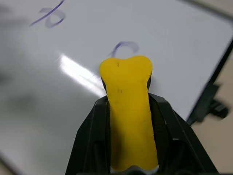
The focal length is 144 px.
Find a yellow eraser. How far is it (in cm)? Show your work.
Position in the image: (128, 110)
Endpoints: (125, 59), (131, 165)
Apparent size = sqrt((131 - 125)^2 + (165 - 59)^2) = 106 px
Actual size: about 6.7 cm
Depth = focal length * actual size / apparent size = 144 * 6.7 / 106 = 9.1 cm
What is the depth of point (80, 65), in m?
0.13
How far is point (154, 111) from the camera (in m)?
0.08
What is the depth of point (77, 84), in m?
0.13
